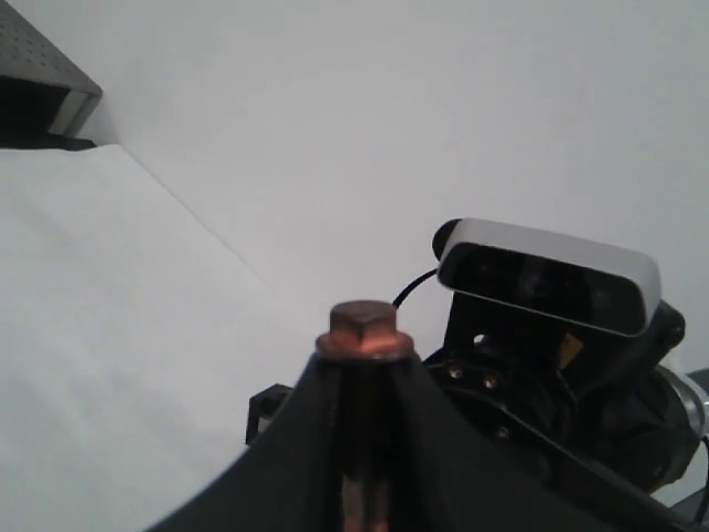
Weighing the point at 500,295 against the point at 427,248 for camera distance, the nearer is the point at 500,295.
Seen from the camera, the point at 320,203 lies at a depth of 0.751 metres.
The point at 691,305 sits 0.680 metres from the camera.
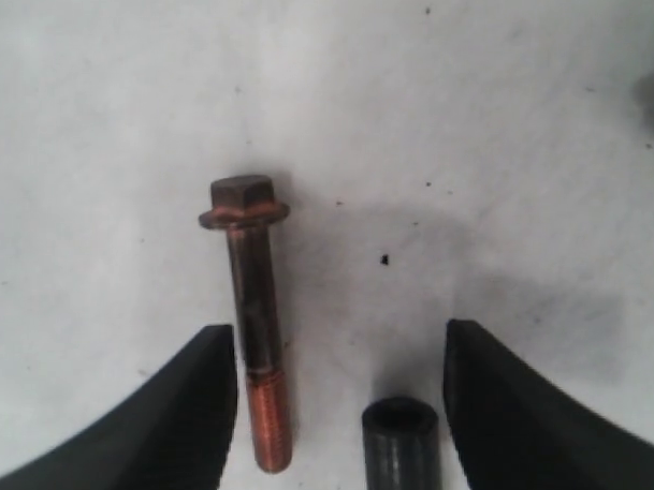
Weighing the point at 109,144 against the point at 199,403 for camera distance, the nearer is the point at 199,403.
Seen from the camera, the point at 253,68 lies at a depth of 0.125 metres.
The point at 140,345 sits 0.147 metres from the camera.
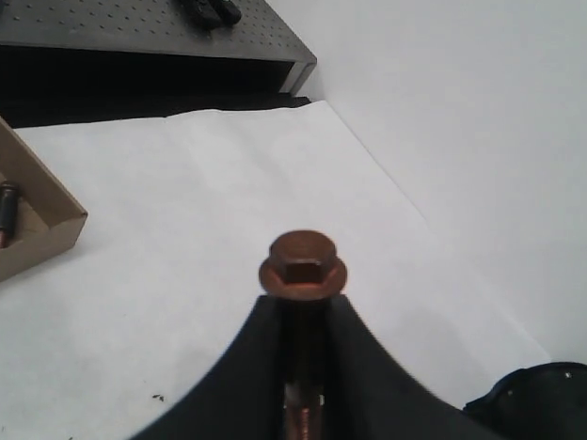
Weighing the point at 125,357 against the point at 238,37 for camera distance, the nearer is the point at 125,357.
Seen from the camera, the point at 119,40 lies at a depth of 0.564 metres.
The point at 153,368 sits 0.398 metres from the camera.
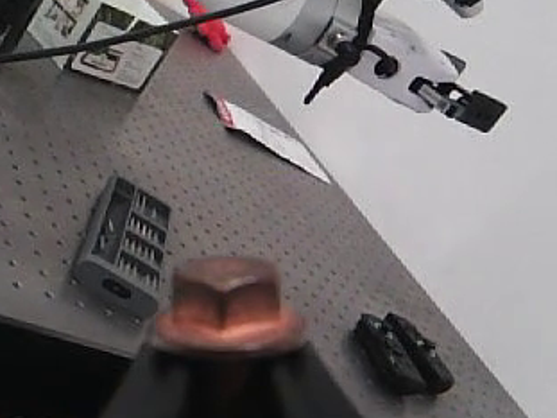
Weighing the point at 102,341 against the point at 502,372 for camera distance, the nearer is the point at 102,341.
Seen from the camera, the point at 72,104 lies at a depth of 0.949 metres.
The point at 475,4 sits 0.695 metres from the camera.
